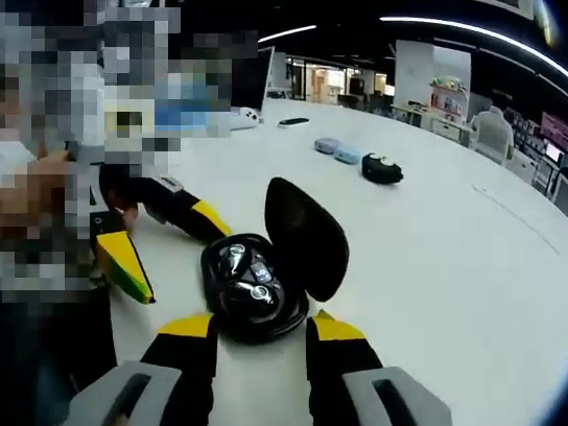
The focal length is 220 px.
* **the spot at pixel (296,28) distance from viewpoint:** 3896 mm
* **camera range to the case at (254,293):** 122 mm
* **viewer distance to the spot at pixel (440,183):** 330 mm
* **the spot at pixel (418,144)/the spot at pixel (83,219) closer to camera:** the spot at pixel (83,219)
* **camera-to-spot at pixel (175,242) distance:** 189 mm
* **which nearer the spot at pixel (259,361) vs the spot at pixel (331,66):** the spot at pixel (259,361)
